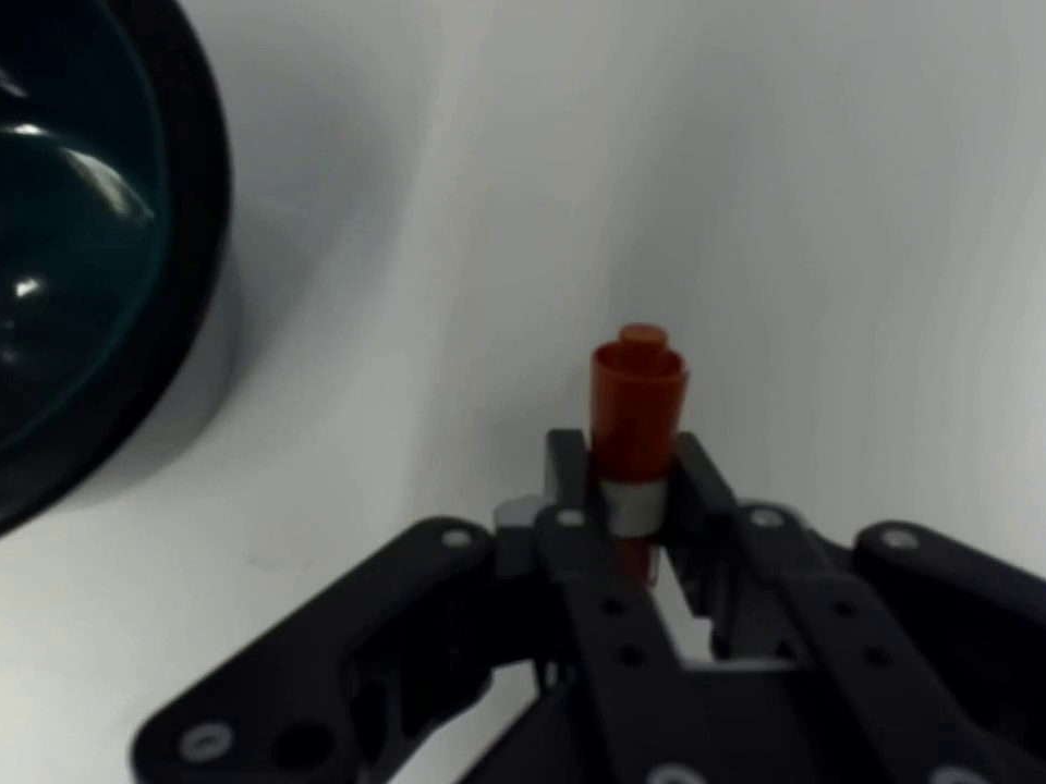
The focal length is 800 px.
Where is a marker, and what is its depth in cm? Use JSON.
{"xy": [639, 407], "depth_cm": 14.9}
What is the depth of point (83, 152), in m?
0.185
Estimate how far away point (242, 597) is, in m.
0.198
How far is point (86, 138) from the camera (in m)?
0.183
